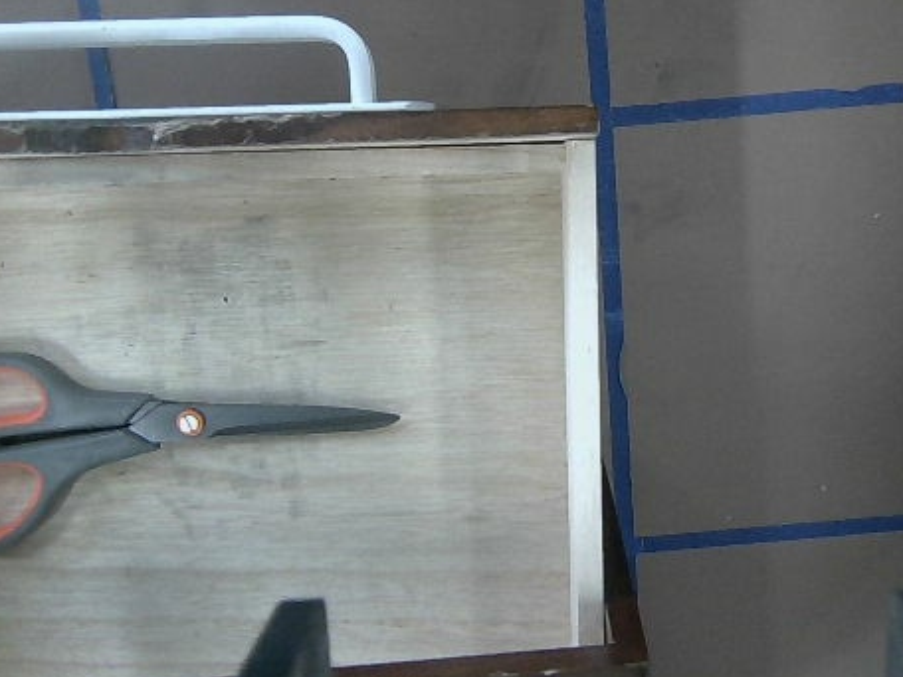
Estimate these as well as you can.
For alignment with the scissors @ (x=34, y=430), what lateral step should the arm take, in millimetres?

207 millimeters to the left

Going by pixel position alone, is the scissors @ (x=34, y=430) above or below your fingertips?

above

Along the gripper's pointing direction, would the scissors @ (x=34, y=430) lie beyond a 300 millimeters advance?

nope

